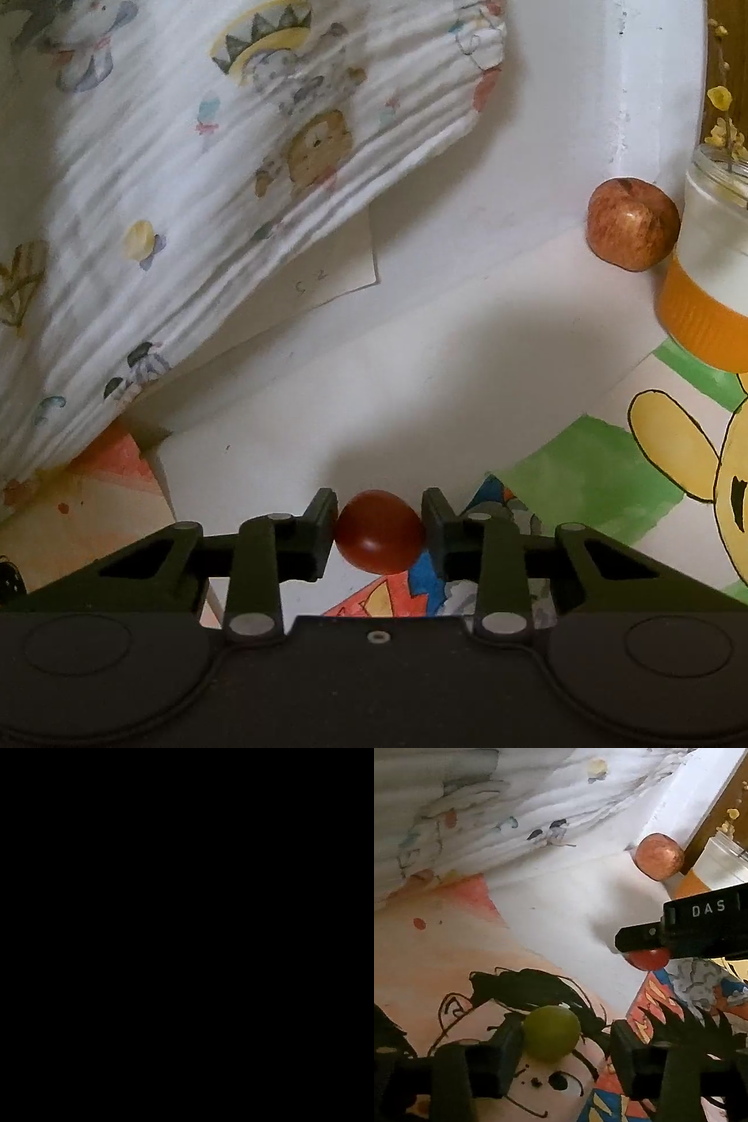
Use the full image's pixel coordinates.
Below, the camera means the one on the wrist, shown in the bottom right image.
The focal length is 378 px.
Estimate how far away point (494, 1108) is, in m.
0.137
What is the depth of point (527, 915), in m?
0.260
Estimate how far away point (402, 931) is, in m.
0.173
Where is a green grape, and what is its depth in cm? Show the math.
Position in the image: (551, 1032)
Edge pixels: (551, 1005), (553, 1063)
Apparent span = sqrt((553 - 551)^2 + (1063 - 1005)^2) = 58 px
Physical span ≈ 2.7 cm
Depth = focal length * physical span / apparent span = 378 * 2.7 / 58 = 17.6 cm
